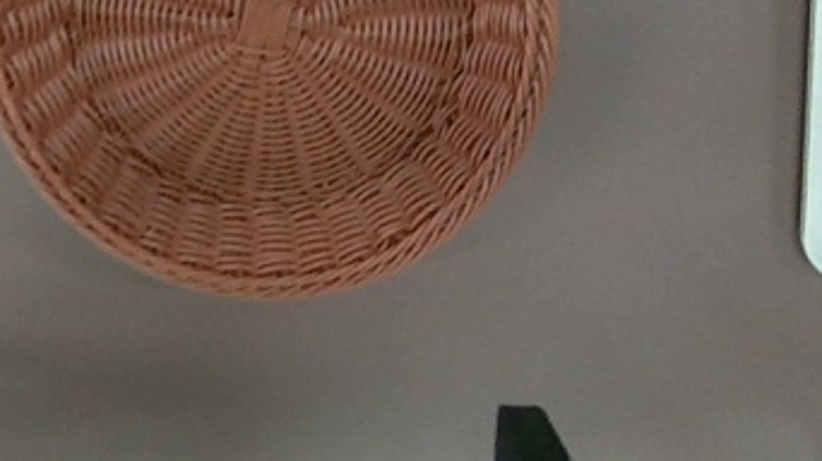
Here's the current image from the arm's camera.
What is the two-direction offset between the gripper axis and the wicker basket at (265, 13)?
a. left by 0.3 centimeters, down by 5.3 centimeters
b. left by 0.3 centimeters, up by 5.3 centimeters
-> b.
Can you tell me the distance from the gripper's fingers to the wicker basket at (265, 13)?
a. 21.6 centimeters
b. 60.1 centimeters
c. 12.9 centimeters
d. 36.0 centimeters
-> d.
